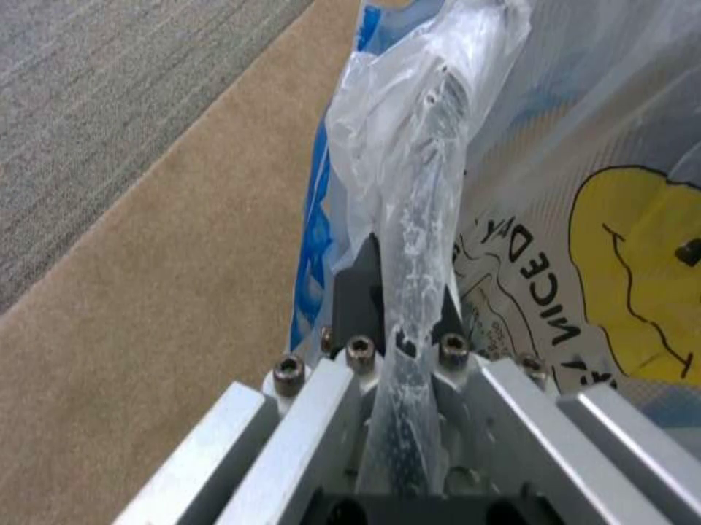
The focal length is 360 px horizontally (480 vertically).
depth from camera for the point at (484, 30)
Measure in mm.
~124mm
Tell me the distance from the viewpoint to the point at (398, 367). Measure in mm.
~96mm
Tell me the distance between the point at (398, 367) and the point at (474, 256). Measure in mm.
~181mm
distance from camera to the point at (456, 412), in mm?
~97mm
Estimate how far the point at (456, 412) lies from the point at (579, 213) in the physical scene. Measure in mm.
~155mm
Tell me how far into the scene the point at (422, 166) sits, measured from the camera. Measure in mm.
~109mm
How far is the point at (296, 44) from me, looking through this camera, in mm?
~633mm
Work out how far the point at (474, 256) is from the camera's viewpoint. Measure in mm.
~258mm
